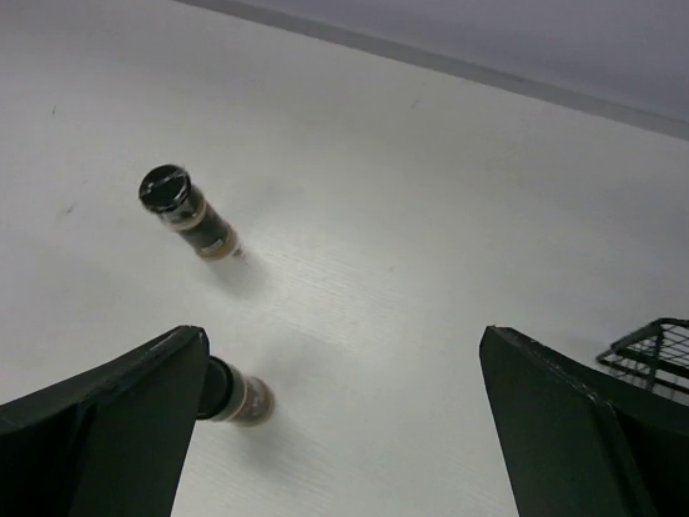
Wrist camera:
Input: What distance separates point [680, 172] from the camera? Answer in inches.
Output: 17
Input: I'm trying to figure out how much farther back point [28, 6] is than point [386, 292]. Any idea? Answer in inches.
Output: 8
Input: For this image, is the camera closer to point [35, 408] or not, when compared with point [430, 356]? Yes or no?
Output: yes
Input: I want to know how far point [28, 6] is from point [386, 292]. Answer in inches.
Output: 23
